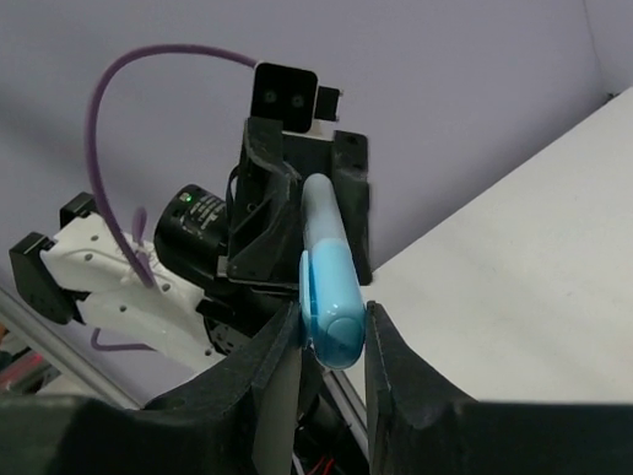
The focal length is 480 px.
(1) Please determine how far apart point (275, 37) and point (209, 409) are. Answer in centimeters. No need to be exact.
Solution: I get 68 centimeters.
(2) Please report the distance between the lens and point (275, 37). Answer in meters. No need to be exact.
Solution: Its depth is about 0.68 meters.
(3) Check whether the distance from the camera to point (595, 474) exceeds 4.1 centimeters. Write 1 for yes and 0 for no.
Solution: 0
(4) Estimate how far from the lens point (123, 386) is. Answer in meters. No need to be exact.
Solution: Around 0.79 meters.
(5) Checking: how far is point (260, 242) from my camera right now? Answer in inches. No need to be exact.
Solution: Its depth is about 8 inches.
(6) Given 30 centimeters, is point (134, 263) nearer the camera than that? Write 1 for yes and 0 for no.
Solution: 0
